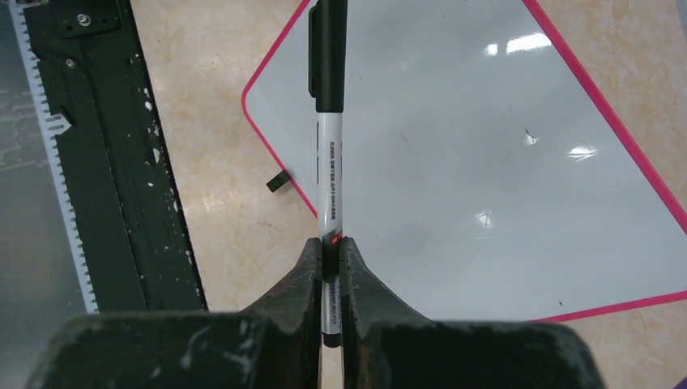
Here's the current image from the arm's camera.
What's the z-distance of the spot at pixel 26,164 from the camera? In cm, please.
Estimated at 40 centimetres.

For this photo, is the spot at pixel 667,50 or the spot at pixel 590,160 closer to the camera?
The spot at pixel 590,160 sits closer.

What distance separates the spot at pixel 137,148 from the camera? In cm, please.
Around 42 centimetres.

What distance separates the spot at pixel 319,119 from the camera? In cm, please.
The camera is 13 centimetres from the spot at pixel 319,119.

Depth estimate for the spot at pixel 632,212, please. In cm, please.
23 centimetres.

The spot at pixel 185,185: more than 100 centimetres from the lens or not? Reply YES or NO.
NO

